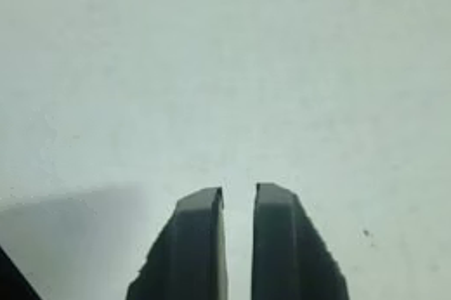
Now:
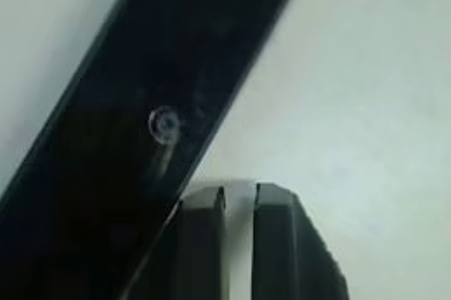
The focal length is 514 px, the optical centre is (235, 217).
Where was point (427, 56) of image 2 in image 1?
[63, 177]
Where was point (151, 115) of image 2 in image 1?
moved
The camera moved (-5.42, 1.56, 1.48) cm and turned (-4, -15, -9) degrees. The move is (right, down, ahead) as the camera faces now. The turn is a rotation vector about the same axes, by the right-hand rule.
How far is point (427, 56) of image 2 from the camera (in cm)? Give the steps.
Same point in image 1: (63, 177)
Lens distortion: small
With the camera's turn undone = (63, 177) rotated by (4, 15, 9) degrees = (213, 128)
Disparity in x = 213 - 427 = -214 px
Pixels from centre = 213 - 235 = -22 px
Depth = (focal length * move right - pixels from centre * move ahead) / disparity = (514 * (-5.42) - (-22) * 1.48) / (-214) = (-2785.88 - (-32.56)) / (-214) = -2753.32 / (-214) = 12.9 cm
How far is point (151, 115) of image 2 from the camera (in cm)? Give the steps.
Same point in image 1: it moved, so can't triangulate
Estimated depth ≈ 10.3 cm
